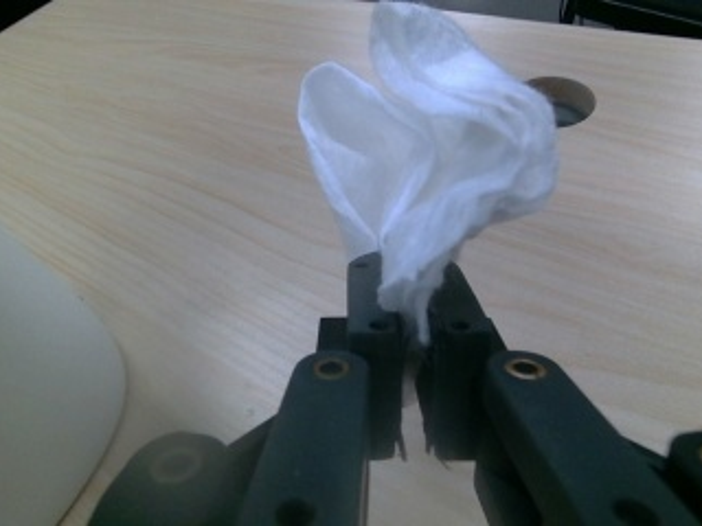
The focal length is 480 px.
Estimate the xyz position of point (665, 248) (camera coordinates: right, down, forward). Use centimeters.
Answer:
(14.0, -0.6, 21.0)

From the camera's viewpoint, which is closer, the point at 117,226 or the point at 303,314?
the point at 303,314

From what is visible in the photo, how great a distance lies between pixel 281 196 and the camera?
274 mm

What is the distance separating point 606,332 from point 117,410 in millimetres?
210

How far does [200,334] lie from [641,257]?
0.205m

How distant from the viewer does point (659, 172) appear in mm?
235

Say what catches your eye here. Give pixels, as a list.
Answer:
- crumpled white tissue (435, 165)

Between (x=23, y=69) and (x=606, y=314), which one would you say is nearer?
(x=606, y=314)

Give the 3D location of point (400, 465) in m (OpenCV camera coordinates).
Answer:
(0.018, 0.076, 0.177)

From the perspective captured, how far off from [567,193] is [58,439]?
0.810 feet

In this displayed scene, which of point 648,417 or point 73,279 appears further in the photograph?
point 73,279

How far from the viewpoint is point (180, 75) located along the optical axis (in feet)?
1.230

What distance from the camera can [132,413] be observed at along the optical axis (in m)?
0.210

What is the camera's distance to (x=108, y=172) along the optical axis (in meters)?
0.317

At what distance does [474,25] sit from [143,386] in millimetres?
319

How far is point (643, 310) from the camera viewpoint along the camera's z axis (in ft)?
0.639

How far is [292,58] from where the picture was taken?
14.20 inches

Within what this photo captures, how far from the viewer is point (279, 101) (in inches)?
13.00
